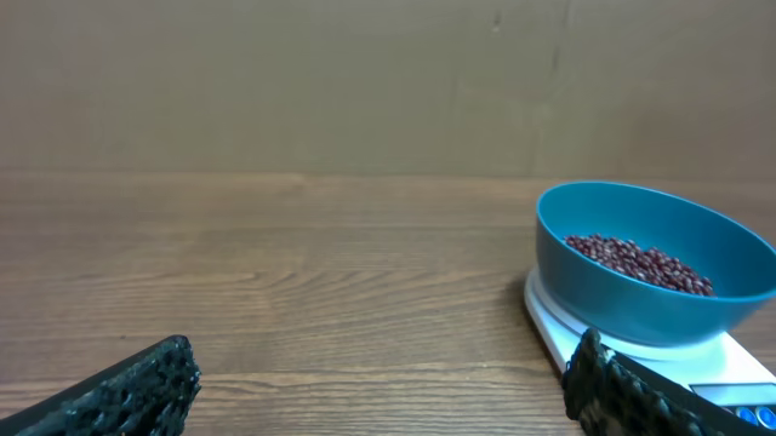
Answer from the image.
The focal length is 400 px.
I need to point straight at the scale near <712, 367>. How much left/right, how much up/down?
right 24.3 centimeters, then down 15.7 centimeters

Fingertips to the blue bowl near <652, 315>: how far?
23.6 centimeters

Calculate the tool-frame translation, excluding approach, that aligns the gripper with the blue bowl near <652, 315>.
right 17.2 centimeters, then down 9.6 centimeters

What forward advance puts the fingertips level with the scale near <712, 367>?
14.4 centimeters

